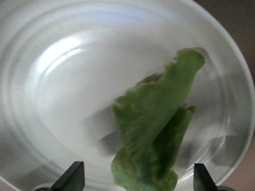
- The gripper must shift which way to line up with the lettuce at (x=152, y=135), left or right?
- right
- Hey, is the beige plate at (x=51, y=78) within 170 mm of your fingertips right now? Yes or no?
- yes
